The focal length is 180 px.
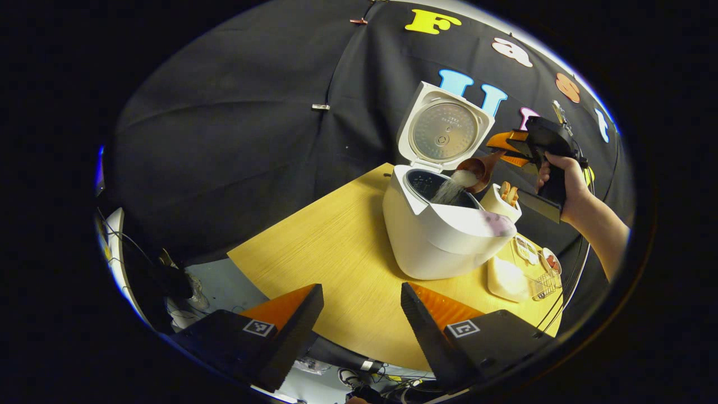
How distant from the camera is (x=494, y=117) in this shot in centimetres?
53.3

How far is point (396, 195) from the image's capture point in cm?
38.4

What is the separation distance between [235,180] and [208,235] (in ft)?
1.095

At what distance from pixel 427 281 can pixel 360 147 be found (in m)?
0.782

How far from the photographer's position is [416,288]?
13.0cm

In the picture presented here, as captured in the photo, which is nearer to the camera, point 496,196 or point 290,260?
point 290,260

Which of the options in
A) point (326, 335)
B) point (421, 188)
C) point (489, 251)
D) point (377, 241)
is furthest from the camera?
point (421, 188)

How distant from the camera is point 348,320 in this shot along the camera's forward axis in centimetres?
24.0

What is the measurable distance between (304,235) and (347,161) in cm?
68.6

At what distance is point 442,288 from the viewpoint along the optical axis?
32.6 centimetres

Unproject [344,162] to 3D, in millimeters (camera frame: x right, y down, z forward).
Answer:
(-87, -277, 959)

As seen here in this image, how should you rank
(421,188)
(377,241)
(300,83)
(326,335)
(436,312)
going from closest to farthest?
(436,312)
(326,335)
(377,241)
(421,188)
(300,83)

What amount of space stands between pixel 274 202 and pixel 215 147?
0.483 m

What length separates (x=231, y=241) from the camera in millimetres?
752

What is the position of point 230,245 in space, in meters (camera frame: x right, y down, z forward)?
(-0.696, 0.236, 0.759)

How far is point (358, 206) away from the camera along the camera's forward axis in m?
0.516

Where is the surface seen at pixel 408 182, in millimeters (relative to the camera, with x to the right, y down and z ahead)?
(101, -60, 370)

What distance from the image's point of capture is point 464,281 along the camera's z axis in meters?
0.347

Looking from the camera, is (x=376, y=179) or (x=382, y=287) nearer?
(x=382, y=287)

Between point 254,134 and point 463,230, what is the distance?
2.540 ft

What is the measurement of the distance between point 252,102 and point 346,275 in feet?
2.394

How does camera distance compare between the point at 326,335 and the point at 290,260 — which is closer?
the point at 326,335

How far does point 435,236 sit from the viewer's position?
0.247 m
